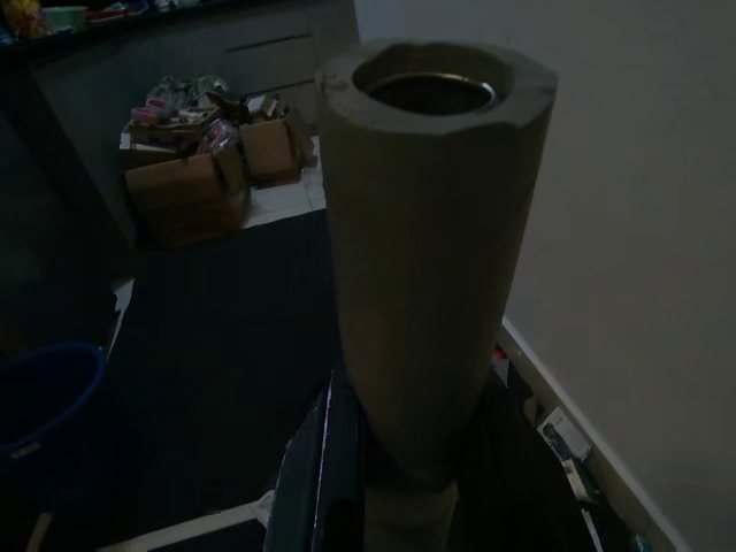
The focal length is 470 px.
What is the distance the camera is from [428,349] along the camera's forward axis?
0.203 ft

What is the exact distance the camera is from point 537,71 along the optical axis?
0.064 metres

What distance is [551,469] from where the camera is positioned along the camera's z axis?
72 millimetres

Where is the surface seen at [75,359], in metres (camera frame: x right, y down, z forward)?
(-0.602, 0.183, 0.960)

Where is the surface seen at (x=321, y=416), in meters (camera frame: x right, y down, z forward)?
(-0.008, 0.024, 0.078)

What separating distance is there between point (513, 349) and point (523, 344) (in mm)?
43

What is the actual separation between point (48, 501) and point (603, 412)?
1006 millimetres

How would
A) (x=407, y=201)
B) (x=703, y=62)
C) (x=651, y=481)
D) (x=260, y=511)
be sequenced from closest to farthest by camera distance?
(x=407, y=201) → (x=703, y=62) → (x=651, y=481) → (x=260, y=511)

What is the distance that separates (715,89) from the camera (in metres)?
0.402

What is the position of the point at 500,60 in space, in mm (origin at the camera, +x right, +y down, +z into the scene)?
(19, -30, 66)

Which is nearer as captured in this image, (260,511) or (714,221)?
(714,221)

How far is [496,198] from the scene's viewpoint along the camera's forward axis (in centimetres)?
6.3

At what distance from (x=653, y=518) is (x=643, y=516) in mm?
21

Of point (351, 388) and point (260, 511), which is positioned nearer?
point (351, 388)

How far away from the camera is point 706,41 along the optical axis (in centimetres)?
39.9

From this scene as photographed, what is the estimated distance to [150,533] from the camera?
87.6 cm

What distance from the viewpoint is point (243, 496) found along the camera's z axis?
2.957 feet

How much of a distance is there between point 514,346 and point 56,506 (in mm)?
957

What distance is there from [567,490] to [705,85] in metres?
0.474

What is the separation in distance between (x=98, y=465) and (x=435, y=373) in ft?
3.380

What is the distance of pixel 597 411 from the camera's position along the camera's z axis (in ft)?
2.502

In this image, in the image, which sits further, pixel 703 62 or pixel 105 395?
pixel 105 395

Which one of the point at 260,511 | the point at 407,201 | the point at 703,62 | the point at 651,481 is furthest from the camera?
the point at 260,511
